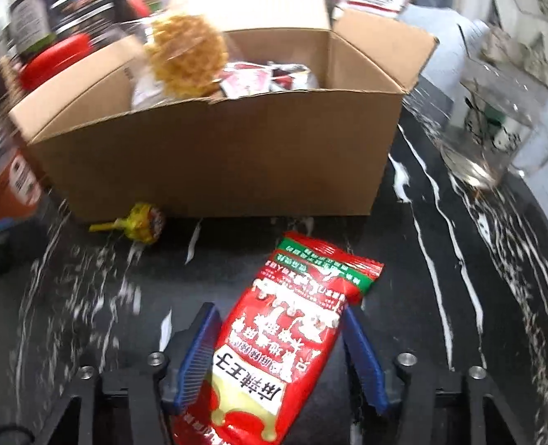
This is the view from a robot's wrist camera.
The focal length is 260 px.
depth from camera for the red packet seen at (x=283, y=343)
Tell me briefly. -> Depth: 4.2 inches.
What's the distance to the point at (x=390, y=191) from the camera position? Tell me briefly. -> Around 7.1 inches.
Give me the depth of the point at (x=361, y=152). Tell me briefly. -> Depth: 4.8 inches.
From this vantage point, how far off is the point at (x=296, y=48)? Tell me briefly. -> Maybe 10.5 inches.
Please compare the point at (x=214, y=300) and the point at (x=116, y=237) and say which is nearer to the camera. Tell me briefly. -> That would be the point at (x=214, y=300).
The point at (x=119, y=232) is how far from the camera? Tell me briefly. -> Close to 6.5 inches.
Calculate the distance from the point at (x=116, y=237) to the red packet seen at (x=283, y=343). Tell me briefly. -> 5.6 inches
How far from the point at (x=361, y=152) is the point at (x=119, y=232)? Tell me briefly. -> About 6.7 inches.
